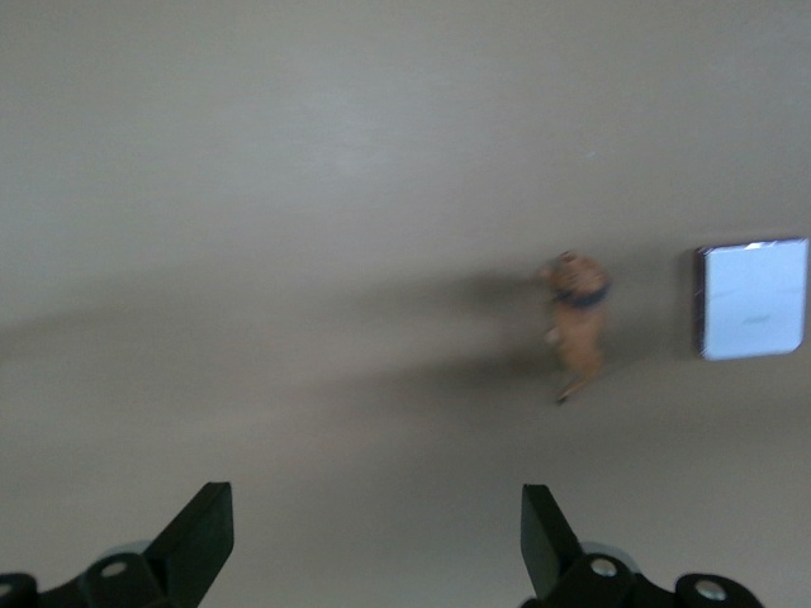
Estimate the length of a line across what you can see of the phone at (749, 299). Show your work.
Actual size ≈ 8.9 cm
Endpoints: (748, 242), (751, 356)
Apparent size = sqrt((751 - 748)^2 + (356 - 242)^2) = 114 px
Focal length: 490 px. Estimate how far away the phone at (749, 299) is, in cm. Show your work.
Depth = focal length * actual size / apparent size = 490 * 8.9 / 114 = 38.3 cm
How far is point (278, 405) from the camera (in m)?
0.40
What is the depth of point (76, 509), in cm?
43.1
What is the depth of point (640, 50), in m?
0.34
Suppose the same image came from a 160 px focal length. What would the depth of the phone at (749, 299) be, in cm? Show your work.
Depth = focal length * actual size / apparent size = 160 * 8.9 / 114 = 12.5 cm
